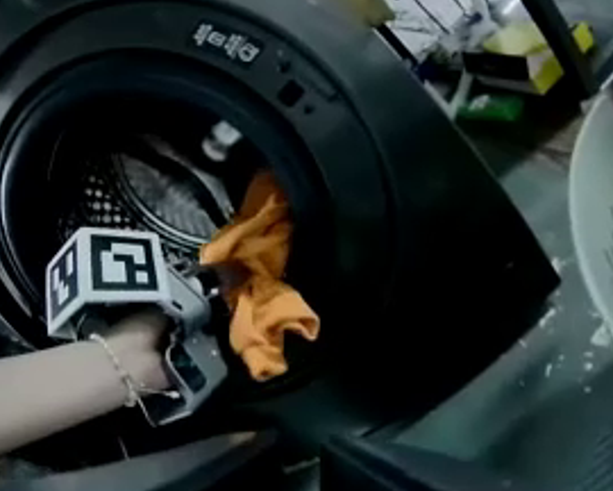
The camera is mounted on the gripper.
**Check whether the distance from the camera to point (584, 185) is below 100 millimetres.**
No

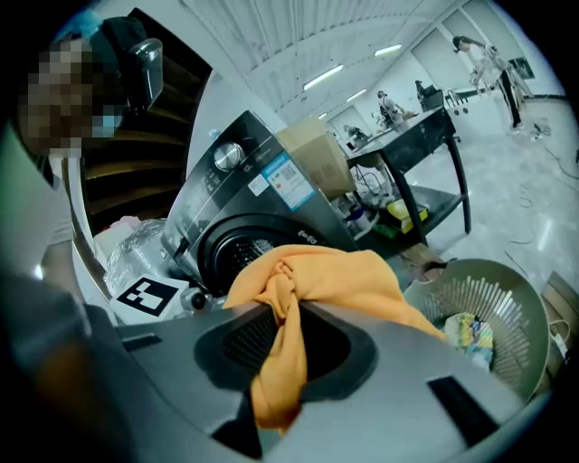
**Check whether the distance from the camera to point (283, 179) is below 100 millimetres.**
No

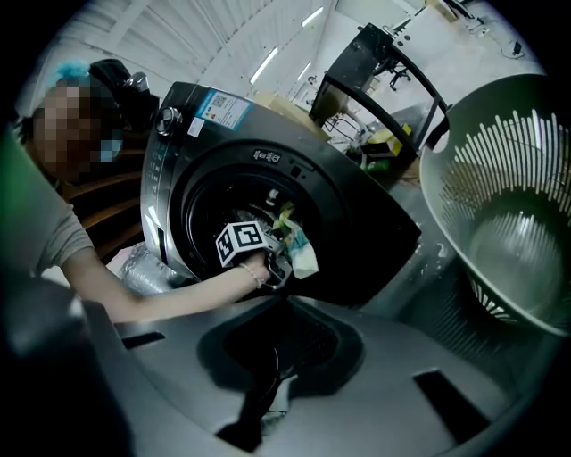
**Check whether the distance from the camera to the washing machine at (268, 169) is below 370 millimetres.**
Yes

